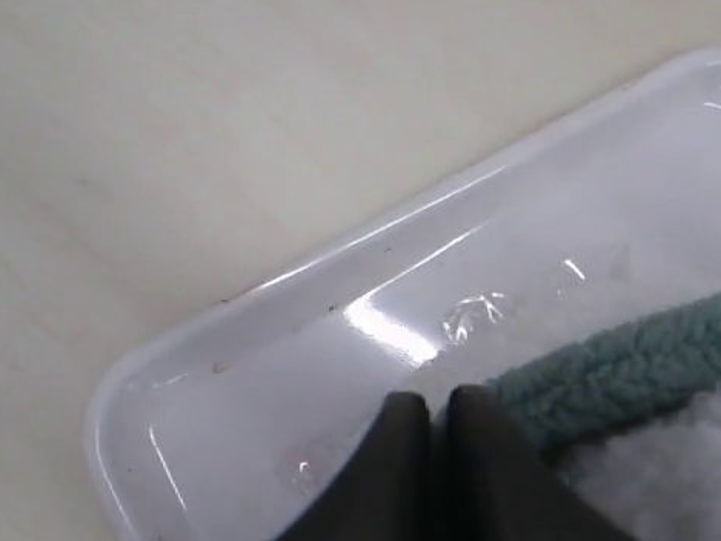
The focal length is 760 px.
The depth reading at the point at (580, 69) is 26.1 centimeters.
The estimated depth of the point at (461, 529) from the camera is 9.8 centimeters.
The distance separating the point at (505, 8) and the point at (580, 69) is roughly 3.4 centimeters.
